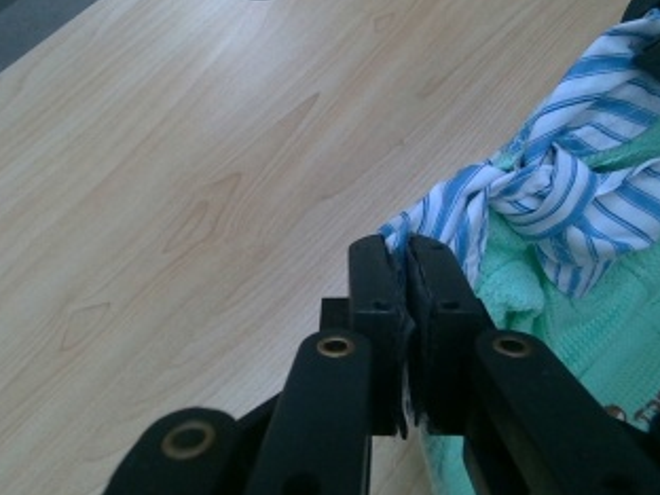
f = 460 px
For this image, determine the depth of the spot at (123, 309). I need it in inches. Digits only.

9.5

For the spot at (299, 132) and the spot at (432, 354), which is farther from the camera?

spot at (299, 132)

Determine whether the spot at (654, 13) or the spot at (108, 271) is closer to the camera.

spot at (654, 13)

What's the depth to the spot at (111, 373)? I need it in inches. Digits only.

9.0

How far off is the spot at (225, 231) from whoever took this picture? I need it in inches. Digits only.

10.0

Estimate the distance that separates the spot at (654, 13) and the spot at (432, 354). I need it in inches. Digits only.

3.5

